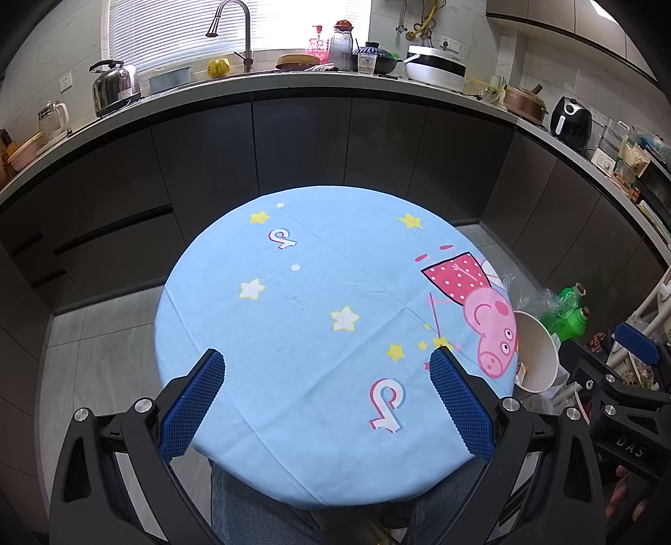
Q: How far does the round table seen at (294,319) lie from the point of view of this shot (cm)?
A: The camera is 32.2 cm from the round table seen at (294,319).
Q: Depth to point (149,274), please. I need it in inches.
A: 37.5 in, roughly.
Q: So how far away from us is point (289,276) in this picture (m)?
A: Approximately 0.369 m.
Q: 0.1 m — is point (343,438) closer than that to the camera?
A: no
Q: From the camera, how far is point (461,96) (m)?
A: Around 0.776 m.
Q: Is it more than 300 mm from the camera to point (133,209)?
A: yes
